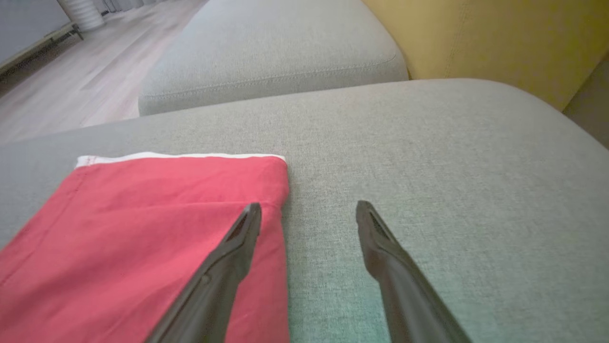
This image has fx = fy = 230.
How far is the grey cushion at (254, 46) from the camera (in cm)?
49.1
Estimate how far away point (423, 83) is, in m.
0.308
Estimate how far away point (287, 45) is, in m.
0.447
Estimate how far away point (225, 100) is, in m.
0.436
